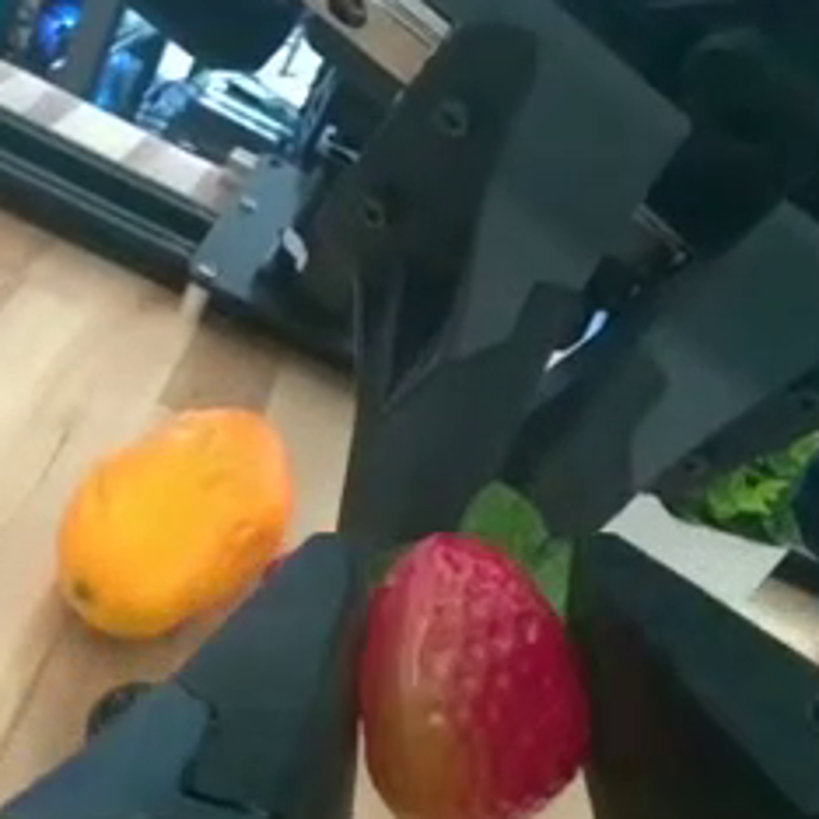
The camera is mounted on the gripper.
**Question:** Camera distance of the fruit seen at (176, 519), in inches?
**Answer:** About 13 in.

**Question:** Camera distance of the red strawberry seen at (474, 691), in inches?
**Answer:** About 3 in.

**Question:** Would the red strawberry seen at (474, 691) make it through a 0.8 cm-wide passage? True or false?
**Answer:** False.

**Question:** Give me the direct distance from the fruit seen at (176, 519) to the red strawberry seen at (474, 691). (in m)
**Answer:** About 0.26 m.

